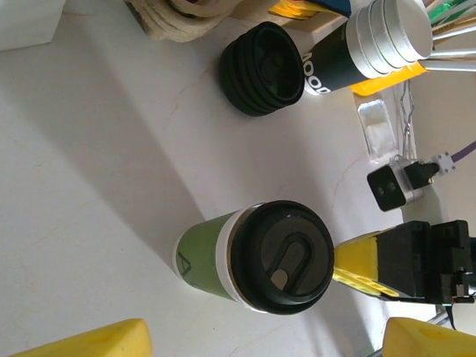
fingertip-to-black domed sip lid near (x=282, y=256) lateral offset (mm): 13 to the right
